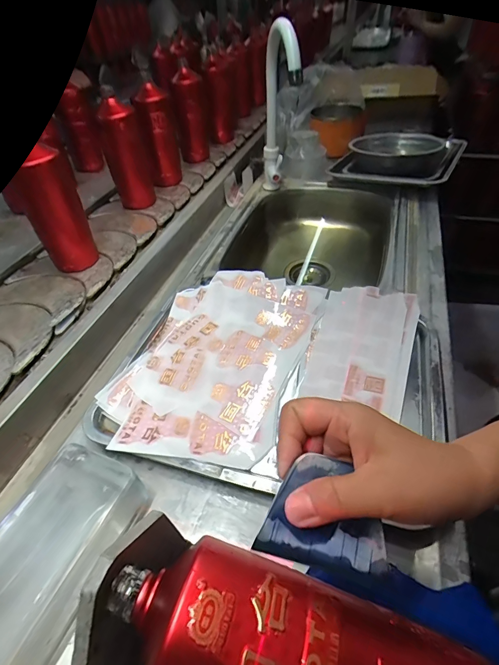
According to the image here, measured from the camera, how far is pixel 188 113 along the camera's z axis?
0.86 m

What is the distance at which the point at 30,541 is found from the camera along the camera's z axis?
0.30 metres

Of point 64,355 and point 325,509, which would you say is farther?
point 64,355

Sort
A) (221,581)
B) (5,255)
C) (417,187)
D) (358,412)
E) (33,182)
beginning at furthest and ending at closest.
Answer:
(417,187) → (5,255) → (33,182) → (358,412) → (221,581)

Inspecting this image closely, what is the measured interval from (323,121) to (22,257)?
2.401ft

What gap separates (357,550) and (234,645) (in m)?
0.08

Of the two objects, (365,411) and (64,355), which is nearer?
(365,411)

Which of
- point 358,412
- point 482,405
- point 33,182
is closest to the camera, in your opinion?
point 358,412

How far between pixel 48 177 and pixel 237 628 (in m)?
0.58

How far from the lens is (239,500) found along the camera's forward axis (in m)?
0.35

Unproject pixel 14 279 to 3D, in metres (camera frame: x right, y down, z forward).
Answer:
(-0.399, -0.090, 0.605)

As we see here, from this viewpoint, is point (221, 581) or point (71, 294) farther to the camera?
point (71, 294)

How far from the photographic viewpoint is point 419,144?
2.818 ft

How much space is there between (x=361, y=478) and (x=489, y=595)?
0.941 feet

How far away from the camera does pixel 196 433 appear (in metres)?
0.40

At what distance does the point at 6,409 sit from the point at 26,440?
4.9 centimetres

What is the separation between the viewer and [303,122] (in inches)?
36.07

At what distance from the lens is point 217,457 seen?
1.210ft

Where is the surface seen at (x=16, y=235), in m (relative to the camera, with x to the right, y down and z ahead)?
(-0.463, -0.192, 0.708)

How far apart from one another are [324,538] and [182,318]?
0.39m

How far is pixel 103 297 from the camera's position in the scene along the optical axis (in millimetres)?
548

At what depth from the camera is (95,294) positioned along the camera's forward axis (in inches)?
22.11

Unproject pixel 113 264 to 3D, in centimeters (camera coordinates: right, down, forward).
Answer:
(-23.4, -11.8, 61.4)
